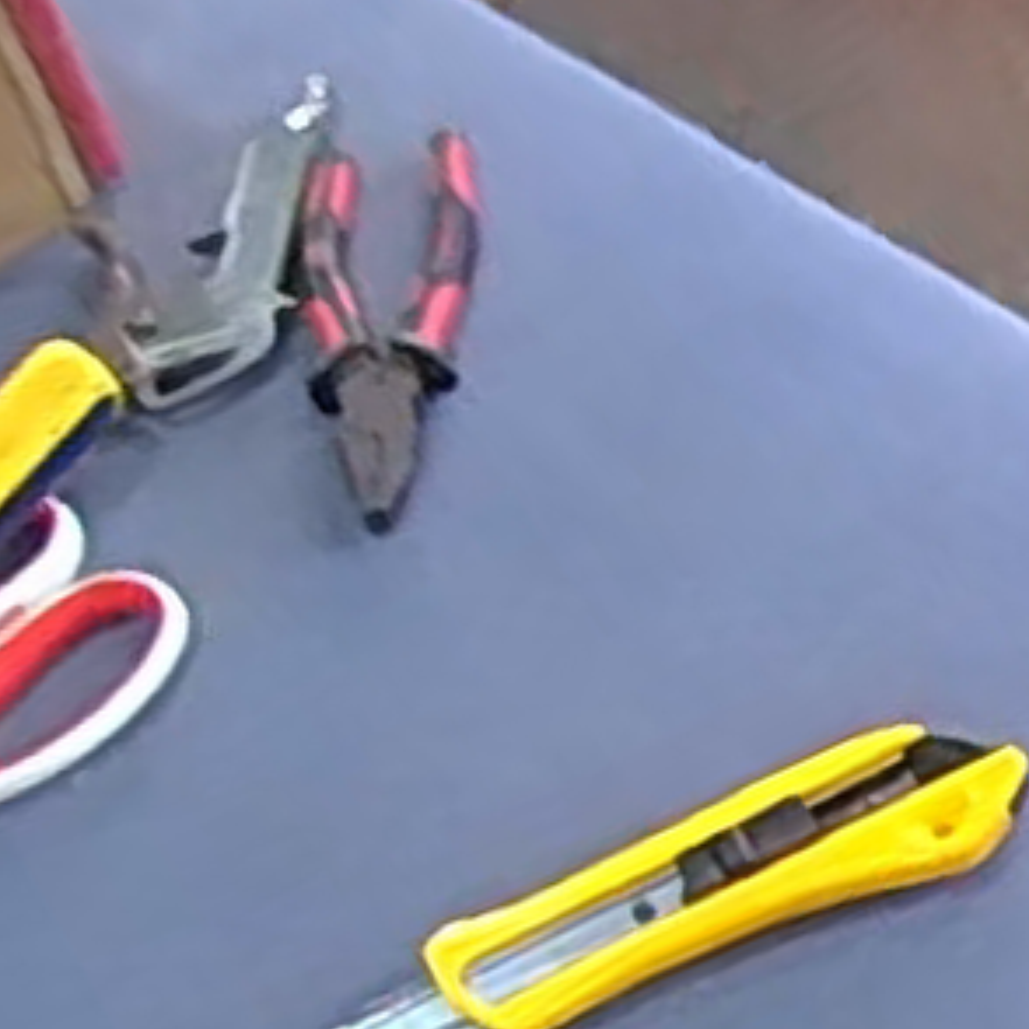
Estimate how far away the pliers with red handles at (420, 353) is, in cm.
65.8
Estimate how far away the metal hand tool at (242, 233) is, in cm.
69.6
